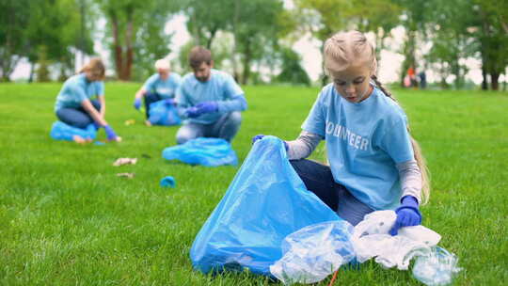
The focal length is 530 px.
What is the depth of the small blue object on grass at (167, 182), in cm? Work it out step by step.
Edge pixels: (159, 181), (175, 181)
Real span ≈ 12.7 cm
Span in pixels = 175 − 159 = 16 px
Depth = focal length × real span ÷ span in pixels = 530 × 12.7 ÷ 16 = 420.7 cm
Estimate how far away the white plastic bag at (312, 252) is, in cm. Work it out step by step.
Edge pixels: (269, 266), (355, 251)
Real span ≈ 35.6 cm
Span in pixels = √((355 − 269)² + (266 − 251)²) = 87 px
Depth = focal length × real span ÷ span in pixels = 530 × 35.6 ÷ 87 = 216.9 cm
